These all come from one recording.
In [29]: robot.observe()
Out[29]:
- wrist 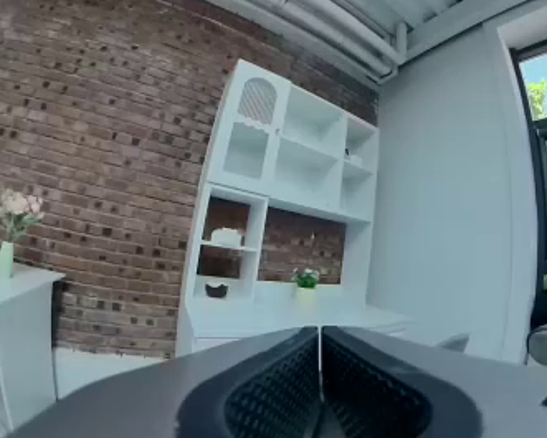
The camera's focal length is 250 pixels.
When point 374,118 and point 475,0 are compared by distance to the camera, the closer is point 475,0.
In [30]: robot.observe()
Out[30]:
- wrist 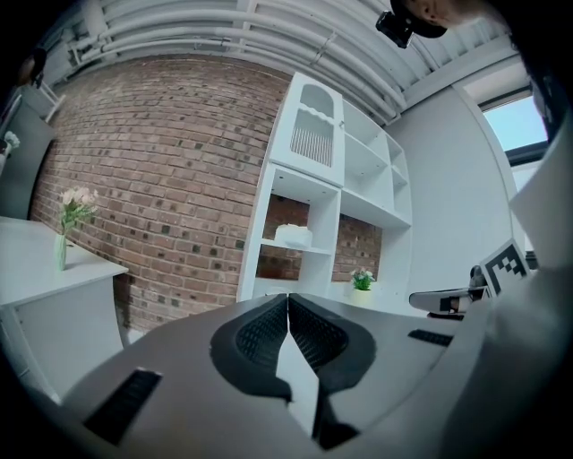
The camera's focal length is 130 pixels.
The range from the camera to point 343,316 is 0.07m.
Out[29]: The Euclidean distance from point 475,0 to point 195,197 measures 2.24m.
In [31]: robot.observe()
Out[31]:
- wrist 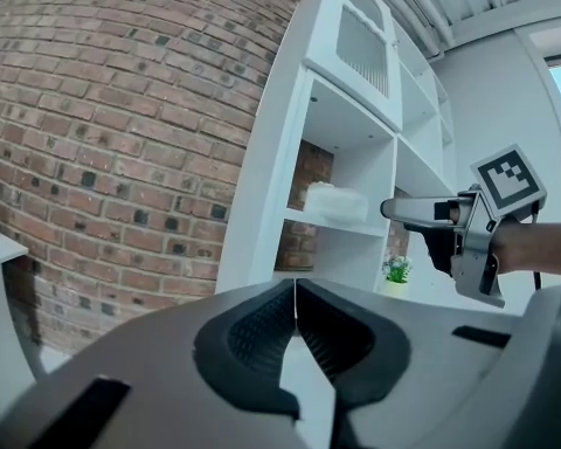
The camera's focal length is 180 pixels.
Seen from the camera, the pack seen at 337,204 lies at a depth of 0.28m.
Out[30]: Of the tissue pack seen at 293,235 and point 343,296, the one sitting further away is point 343,296.
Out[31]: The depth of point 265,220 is 0.23m.
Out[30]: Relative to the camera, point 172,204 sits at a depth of 0.53m.
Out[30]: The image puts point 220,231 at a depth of 0.61m.
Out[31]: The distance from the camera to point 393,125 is 0.32m.
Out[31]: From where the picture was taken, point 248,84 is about 0.46m away.
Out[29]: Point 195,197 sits 1.32m from the camera.
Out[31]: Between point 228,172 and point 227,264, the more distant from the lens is point 228,172.
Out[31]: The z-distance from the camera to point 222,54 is 0.40m.
